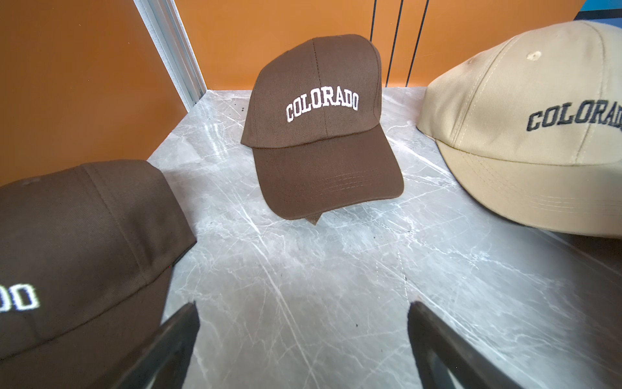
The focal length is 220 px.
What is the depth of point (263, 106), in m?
0.245
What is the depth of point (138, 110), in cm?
32.1
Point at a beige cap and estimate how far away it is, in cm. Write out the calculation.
Pixel: (521, 116)
Edges: (519, 34), (519, 222)
Apparent size = 222 − 34 = 188 px
Physical size ≈ 17.1 cm
Depth = focal length × physical size ÷ apparent size = 220 × 17.1 ÷ 188 = 20.0 cm
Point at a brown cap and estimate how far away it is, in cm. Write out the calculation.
Pixel: (327, 165)
Edges: (300, 44), (331, 209)
Apparent size = √((331 − 300)² + (209 − 44)²) = 168 px
Physical size ≈ 17.0 cm
Depth = focal length × physical size ÷ apparent size = 220 × 17.0 ÷ 168 = 22.3 cm
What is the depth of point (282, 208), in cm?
20.7
